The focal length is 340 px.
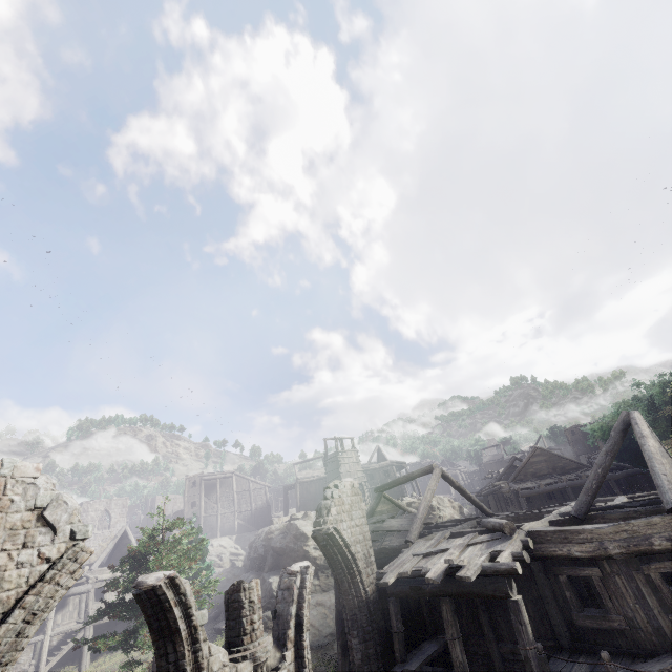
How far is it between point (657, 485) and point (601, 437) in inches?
1671

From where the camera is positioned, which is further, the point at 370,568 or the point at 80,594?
the point at 80,594

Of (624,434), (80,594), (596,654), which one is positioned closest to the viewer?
(596,654)

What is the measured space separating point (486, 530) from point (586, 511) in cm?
401

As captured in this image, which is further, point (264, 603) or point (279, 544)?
point (279, 544)

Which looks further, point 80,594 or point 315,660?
point 80,594

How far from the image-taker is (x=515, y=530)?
1130 centimetres

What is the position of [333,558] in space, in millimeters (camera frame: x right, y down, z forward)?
(-98, 8329, 12602)

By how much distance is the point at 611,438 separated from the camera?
1330 cm

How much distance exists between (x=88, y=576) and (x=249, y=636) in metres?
26.5

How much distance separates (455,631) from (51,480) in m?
11.9

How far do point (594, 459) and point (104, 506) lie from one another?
75.7m

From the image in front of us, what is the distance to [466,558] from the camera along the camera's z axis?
10953 millimetres

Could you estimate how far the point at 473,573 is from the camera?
9.73 m

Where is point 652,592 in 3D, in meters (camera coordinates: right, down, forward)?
(8.60, 6.98, 9.13)

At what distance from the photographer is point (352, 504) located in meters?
14.6

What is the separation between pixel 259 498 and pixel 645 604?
5180 centimetres

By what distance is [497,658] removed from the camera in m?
11.1

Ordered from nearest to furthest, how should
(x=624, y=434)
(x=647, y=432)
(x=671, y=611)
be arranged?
(x=671, y=611) → (x=647, y=432) → (x=624, y=434)

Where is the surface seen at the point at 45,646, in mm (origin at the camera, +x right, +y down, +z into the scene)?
(-19333, 20662, 22375)

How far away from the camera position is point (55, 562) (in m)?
6.14

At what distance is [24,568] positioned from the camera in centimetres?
586

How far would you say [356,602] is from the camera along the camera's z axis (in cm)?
1251
